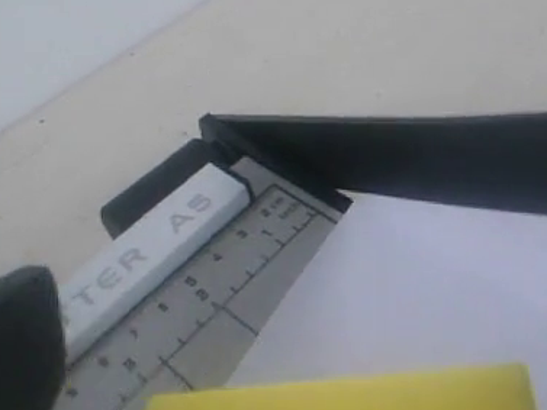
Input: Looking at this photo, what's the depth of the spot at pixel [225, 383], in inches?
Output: About 7.7 in
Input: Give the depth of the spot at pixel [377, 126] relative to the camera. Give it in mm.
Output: About 199 mm
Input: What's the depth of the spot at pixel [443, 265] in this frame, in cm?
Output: About 21.0 cm
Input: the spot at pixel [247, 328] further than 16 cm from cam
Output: Yes
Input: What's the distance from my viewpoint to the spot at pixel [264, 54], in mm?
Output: About 350 mm
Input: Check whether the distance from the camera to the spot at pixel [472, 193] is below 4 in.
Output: No
